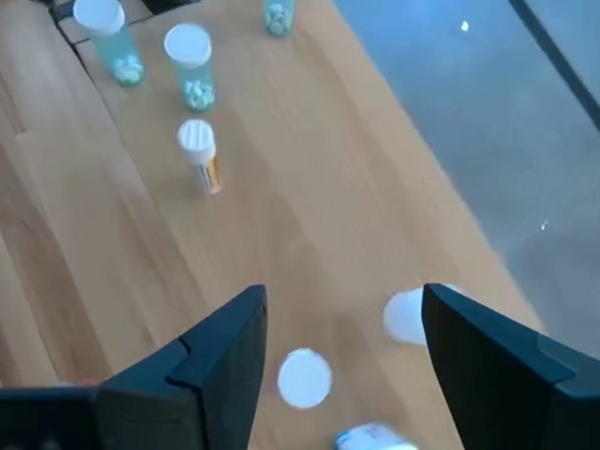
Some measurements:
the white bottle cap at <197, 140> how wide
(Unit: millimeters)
18 millimeters.
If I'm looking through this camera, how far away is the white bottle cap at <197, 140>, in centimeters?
21.5 centimeters.
